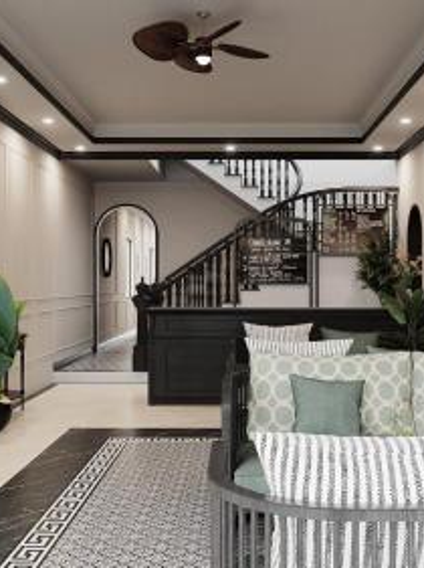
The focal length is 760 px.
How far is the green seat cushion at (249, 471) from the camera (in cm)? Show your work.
Edge pixels: (249, 442), (266, 495)
Real span ≈ 22.9 cm
Apparent span = √((266 − 249)² + (495 − 442)²) = 56 px
Depth = focal length × real span / apparent span = 760 × 22.9 / 56 = 310.8 cm
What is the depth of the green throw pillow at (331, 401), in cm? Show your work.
Edge pixels: (293, 404), (362, 404)
Real span ≈ 31.3 cm
Apparent span = 362 − 293 = 69 px
Depth = focal length × real span / apparent span = 760 × 31.3 / 69 = 344.8 cm
